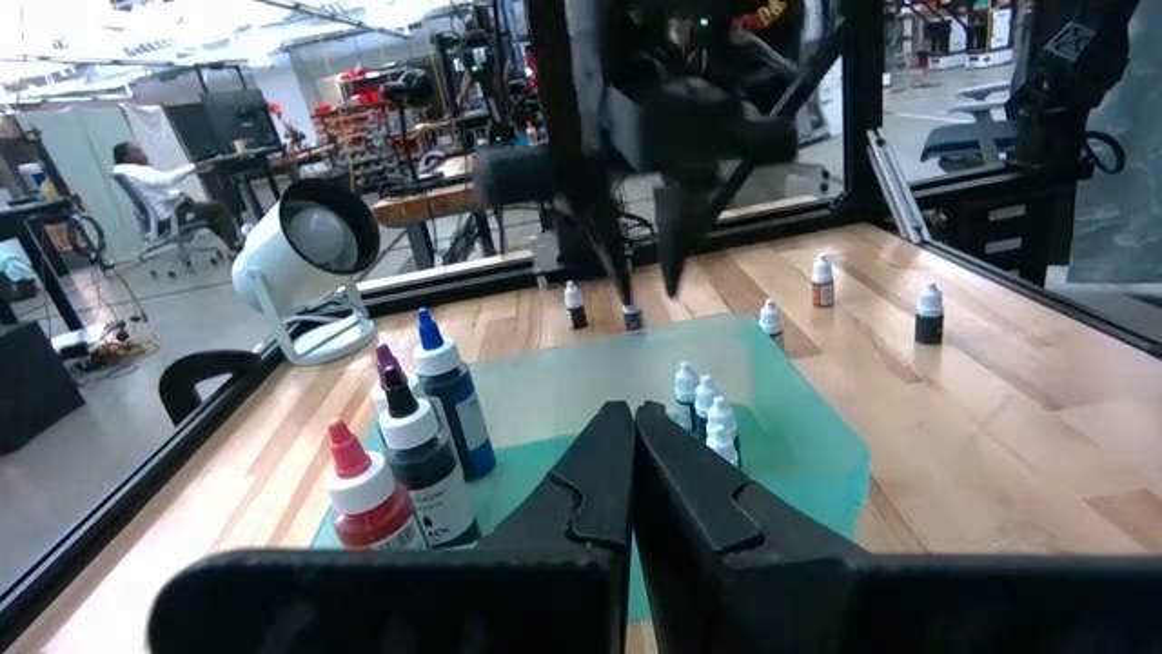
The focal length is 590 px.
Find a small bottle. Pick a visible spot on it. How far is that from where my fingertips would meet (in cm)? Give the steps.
Where the fingertips would meet: at (640, 436), depth ≈ 11.0 cm
Small bottle: at (930, 306), depth ≈ 45.6 cm
Forward = object depth - fingertip depth = 45.6 - 11.0 = 34.6 cm
Right of the fingertips ≈ 25.9 cm
Down from the fingertips ≈ -4.0 cm
Distance = sqrt(forward^2 + right^2 + down^2) = sqrt(34.6^2 + 25.9^2 + (-4.0)^2) = 43.4 cm
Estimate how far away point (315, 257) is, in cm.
63.1
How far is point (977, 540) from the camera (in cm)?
28.5
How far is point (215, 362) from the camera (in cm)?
62.4
